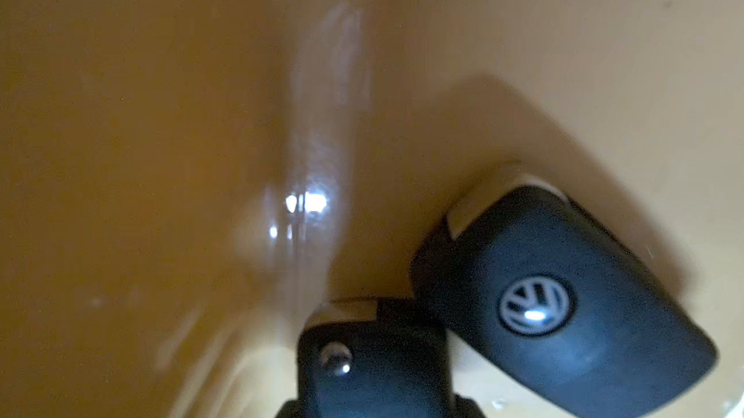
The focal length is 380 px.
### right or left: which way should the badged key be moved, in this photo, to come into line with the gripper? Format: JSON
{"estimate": "left"}

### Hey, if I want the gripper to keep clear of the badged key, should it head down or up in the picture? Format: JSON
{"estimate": "down"}

